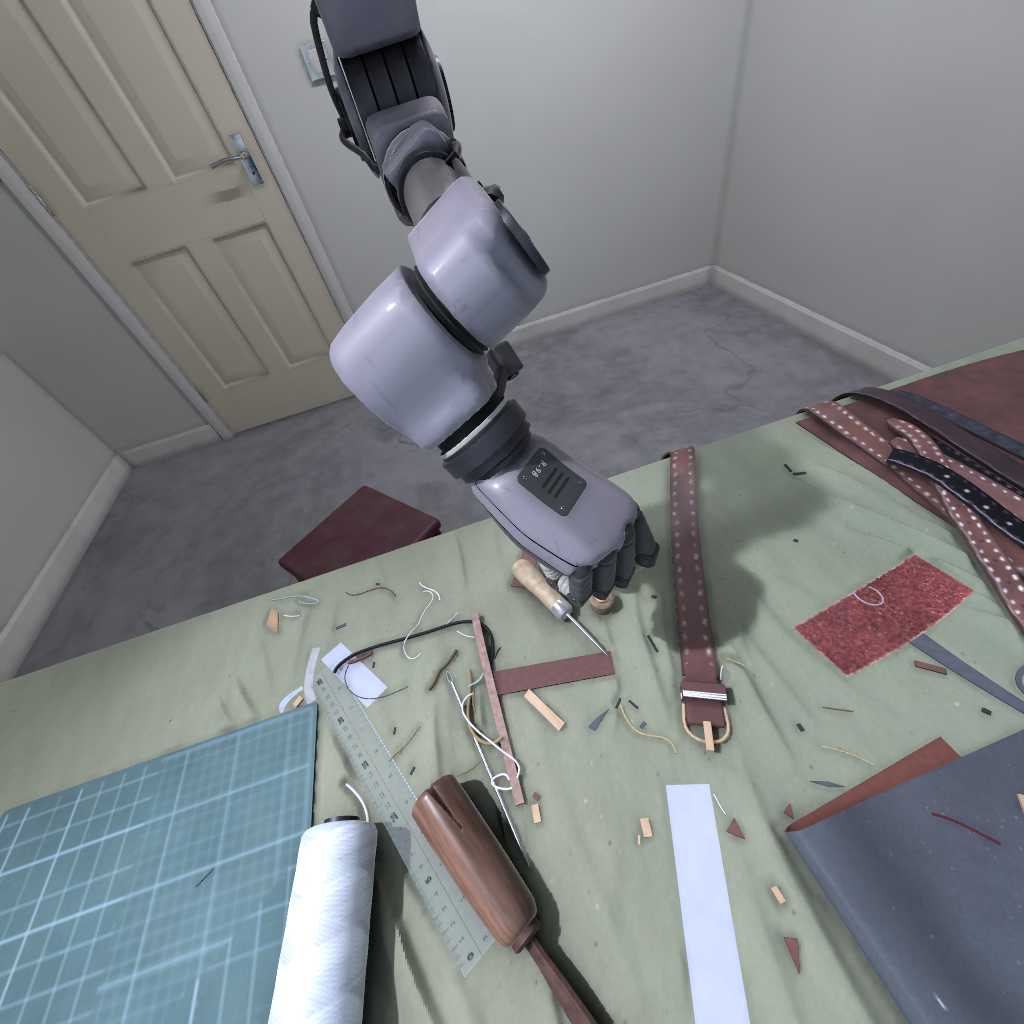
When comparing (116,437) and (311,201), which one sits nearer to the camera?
(311,201)

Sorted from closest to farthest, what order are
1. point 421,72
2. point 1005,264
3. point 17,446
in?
point 421,72 < point 1005,264 < point 17,446

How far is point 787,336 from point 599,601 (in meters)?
2.098

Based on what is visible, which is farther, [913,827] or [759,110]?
[759,110]

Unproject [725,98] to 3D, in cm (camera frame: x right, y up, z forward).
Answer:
(92.1, 178.4, 186.0)

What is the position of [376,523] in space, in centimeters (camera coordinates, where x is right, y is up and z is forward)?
(-31.7, -2.7, 100.7)

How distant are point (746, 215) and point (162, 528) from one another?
2998mm

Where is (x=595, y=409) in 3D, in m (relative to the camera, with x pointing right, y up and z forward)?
(0.357, 0.438, 1.840)

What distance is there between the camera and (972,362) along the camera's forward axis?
1.823 feet

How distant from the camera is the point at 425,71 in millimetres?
367

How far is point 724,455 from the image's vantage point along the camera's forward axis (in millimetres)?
530

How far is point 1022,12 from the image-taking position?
102.8cm

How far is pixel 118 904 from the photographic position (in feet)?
1.087

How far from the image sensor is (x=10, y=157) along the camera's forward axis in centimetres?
145.2

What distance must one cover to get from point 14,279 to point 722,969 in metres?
2.733

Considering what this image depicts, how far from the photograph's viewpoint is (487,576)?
475 mm

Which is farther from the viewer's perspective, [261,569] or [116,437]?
[116,437]

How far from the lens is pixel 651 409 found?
176.8 cm

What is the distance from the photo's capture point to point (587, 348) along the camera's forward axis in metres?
2.198

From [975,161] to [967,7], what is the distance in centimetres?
35.8

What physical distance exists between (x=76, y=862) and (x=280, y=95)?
2.151m

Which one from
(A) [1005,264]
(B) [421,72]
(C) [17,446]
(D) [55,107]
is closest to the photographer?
(B) [421,72]

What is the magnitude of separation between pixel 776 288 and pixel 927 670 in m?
2.215
